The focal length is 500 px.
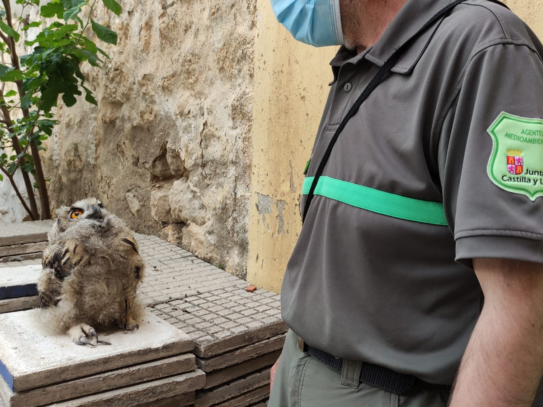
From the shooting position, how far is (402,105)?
90 centimetres

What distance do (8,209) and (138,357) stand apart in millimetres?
5380

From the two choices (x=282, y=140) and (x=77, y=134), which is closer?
(x=282, y=140)

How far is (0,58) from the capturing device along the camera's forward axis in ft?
21.9

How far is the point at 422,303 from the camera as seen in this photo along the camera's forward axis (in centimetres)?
92

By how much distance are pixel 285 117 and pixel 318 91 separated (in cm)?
29

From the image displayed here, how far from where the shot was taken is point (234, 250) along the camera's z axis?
3081mm

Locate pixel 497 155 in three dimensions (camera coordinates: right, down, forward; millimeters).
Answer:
(334, -71, 720)

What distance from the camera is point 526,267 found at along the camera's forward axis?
707mm

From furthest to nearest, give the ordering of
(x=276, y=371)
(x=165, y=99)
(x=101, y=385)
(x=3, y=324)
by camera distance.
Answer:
1. (x=165, y=99)
2. (x=3, y=324)
3. (x=101, y=385)
4. (x=276, y=371)

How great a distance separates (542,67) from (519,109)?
3.7 inches

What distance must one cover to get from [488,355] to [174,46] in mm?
3209

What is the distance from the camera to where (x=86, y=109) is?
473cm

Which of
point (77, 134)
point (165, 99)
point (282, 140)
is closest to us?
point (282, 140)

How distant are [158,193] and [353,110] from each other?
2.96 m

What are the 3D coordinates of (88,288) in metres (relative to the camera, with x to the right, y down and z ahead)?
(-0.69, 0.32, 1.93)

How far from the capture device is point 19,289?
2523 mm

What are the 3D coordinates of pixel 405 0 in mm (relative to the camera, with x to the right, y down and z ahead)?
(289, -438, 1060)

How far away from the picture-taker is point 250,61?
2.84 meters

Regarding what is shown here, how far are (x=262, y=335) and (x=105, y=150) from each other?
9.33 ft

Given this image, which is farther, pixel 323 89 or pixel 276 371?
pixel 323 89

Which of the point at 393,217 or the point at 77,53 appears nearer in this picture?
the point at 393,217

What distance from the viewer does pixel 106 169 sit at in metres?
4.47
